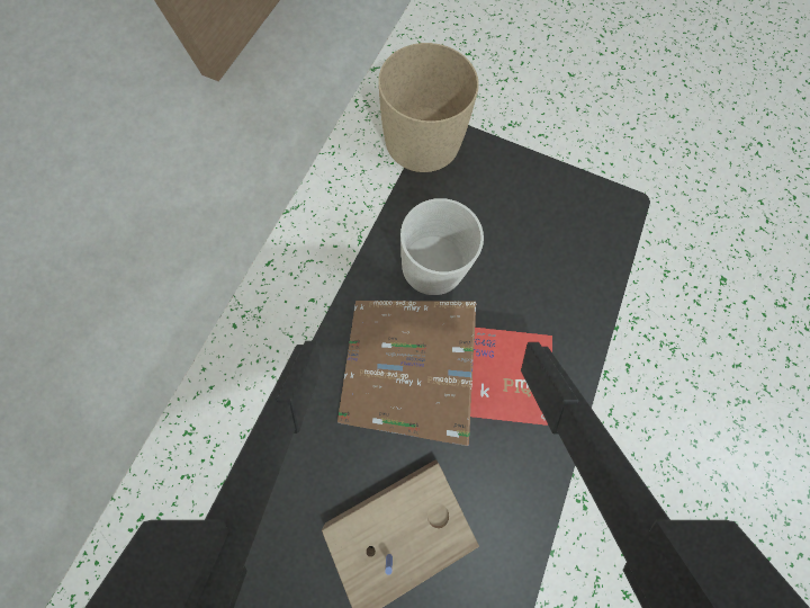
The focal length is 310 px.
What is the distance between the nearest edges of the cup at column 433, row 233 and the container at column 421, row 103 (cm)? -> 6.7 cm
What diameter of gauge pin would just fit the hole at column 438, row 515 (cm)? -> 1.6 cm
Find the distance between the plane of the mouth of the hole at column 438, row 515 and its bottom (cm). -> 0.4 cm
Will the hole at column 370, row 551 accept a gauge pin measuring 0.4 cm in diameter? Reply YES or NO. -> YES
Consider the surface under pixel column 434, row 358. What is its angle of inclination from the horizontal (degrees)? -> 22°
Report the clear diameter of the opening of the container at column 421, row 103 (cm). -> 8.2 cm
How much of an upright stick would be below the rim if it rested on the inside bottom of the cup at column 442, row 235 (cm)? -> 5.7 cm
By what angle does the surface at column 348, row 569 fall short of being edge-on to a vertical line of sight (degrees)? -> 90°
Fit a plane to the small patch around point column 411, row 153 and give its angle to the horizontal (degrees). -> 87°
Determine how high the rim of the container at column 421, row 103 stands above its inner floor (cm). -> 6.2 cm
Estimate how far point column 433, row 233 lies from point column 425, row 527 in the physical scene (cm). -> 23.9 cm
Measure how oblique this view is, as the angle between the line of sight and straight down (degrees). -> 14°
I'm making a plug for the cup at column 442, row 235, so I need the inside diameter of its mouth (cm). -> 5.8 cm
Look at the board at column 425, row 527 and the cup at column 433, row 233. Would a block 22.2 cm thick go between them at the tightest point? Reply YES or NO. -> NO
